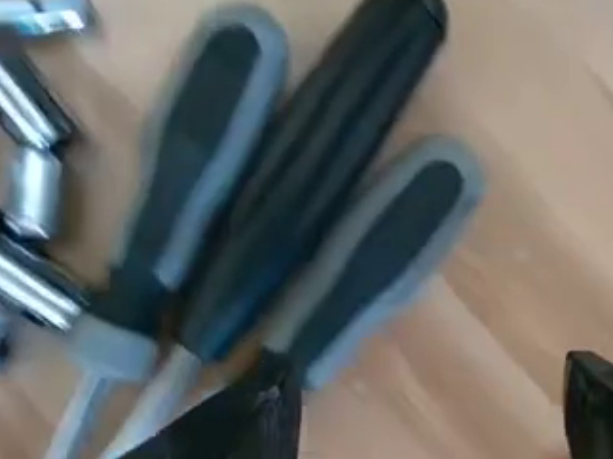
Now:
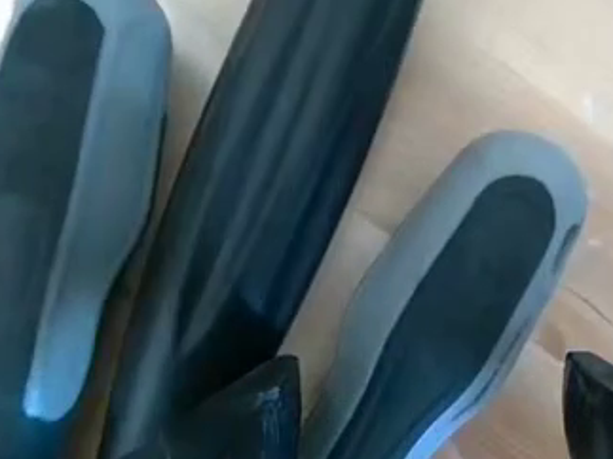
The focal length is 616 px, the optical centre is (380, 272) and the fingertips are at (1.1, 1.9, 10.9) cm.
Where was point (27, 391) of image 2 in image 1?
[160, 264]
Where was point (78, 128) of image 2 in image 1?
[231, 108]
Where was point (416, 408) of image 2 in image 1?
[363, 292]
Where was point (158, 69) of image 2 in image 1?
[278, 79]
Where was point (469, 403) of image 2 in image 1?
[396, 298]
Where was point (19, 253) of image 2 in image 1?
[178, 175]
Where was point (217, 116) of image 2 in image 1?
[292, 106]
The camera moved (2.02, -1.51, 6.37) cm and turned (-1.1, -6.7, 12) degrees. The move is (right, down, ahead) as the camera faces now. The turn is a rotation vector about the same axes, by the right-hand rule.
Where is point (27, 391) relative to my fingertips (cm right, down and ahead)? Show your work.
Same point in image 1: (160, 264)
Lens distortion: small
Without the rotation = (160, 264) rotated by (1.1, 6.7, -12) degrees = (240, 290)
Disparity in x = 240 - 27 = 213 px
Pixels from centre = 240 - 380 = -140 px
Depth = (focal length · move right - pixels from centre · move ahead) / disparity = (616 · 2.02 - (-140) · 6.37) / 213 = (1244.32 - (-891.8)) / 213 = 2136.12 / 213 = 10.0 cm
Right of the camera = (x - centre x) · depth / focal length = (27 - 380) · 10.0 / 616 = -5.7 cm
Down from the camera = (y - centre y) · depth / focal length = (391 - 272) · 10.0 / 616 = 1.9 cm
From the fingertips = (right, down, depth) - fingertips = (-5.7, 1.9, 10.0) - (1.1, 1.9, 10.9) = (-6.8, 0.0, -0.9) cm
If I closed now, would that point be between the fingertips? no
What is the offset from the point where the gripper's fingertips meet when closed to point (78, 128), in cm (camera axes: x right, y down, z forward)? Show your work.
Same point in image 1: (231, 108)
Lens distortion: small
Without the rotation = (231, 108) rotated by (1.1, 6.7, -12) degrees = (273, 126)
Disparity in x = 273 - 78 = 195 px
Pixels from centre = 273 - 380 = -107 px
Depth = (focal length · move right - pixels from centre · move ahead) / disparity = (616 · 2.02 - (-107) · 6.37) / 195 = (1244.32 - (-681.59)) / 195 = 1925.91 / 195 = 9.9 cm
Right of the camera = (x - centre x) · depth / focal length = (78 - 380) · 9.9 / 616 = -4.9 cm
Down from the camera = (y - centre y) · depth / focal length = (128 - 272) · 9.9 / 616 = -2.3 cm
From the fingertips = (right, down, depth) - fingertips = (-4.9, -2.3, 9.9) - (1.1, 1.9, 10.9) = (-6.0, -4.2, -1.0) cm
If I closed now, would that point be between the fingertips? no
